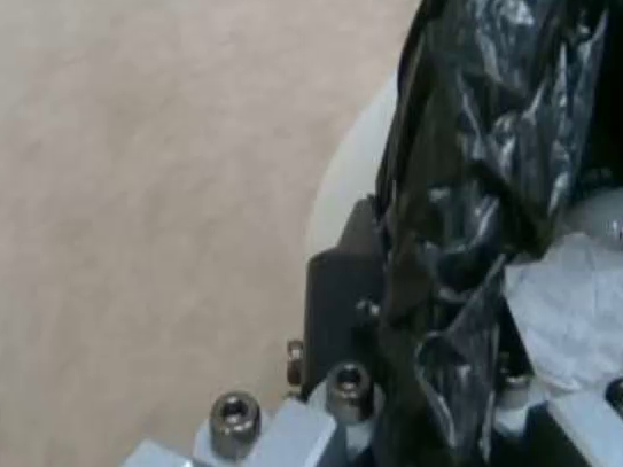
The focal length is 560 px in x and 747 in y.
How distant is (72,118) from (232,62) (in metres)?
0.175

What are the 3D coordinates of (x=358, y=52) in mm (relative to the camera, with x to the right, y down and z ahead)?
(52, -151, 623)

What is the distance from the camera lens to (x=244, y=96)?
1.960 feet

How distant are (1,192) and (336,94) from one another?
34.2 cm

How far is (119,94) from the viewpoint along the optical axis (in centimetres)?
60.7

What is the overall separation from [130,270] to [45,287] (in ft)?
0.245

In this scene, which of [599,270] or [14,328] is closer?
[599,270]

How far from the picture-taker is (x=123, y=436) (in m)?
0.423

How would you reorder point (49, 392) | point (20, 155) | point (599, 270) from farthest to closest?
point (20, 155) → point (49, 392) → point (599, 270)

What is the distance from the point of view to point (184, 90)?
1.992 feet

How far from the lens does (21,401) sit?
440mm

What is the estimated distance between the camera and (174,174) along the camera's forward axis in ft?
1.799

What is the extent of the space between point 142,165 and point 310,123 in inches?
6.70

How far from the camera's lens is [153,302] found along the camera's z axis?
0.478 m

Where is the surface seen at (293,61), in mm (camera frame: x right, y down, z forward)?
(-20, -143, 622)

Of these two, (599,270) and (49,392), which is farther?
(49,392)

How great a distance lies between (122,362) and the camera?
452mm

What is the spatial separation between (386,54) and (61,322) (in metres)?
0.387

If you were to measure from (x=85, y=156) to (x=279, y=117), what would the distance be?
0.649ft

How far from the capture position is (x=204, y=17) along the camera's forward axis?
66.5 centimetres

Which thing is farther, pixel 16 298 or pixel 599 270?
pixel 16 298

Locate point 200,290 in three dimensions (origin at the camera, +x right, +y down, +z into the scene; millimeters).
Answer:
(-95, 37, 480)

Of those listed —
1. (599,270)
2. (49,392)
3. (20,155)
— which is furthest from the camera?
(20,155)
